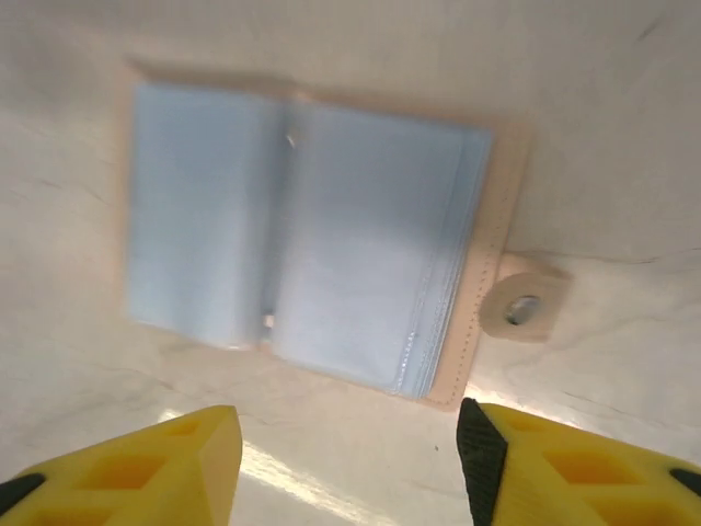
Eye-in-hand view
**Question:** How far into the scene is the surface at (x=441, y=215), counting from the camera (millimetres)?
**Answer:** Its depth is about 143 millimetres.

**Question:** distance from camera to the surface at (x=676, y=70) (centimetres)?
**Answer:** I'd say 11.9 centimetres.

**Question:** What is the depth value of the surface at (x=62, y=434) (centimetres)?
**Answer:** I'd say 23.9 centimetres.

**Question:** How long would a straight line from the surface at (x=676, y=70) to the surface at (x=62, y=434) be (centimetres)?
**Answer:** It comes to 31.6 centimetres.

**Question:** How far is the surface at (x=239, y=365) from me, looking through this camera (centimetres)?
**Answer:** About 18.9 centimetres.

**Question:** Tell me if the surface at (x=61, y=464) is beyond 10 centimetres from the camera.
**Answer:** No

